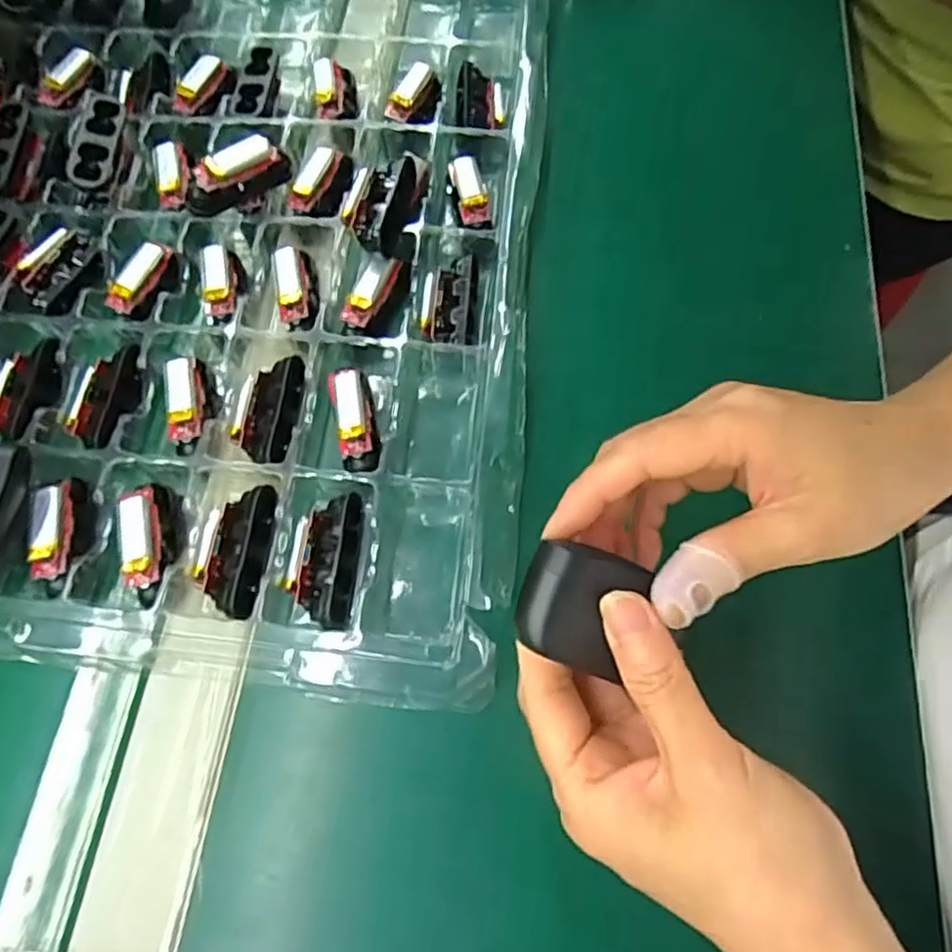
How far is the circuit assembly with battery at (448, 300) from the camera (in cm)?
36.7
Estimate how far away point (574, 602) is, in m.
0.223
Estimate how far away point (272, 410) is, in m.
0.341
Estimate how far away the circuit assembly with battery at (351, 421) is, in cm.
33.4
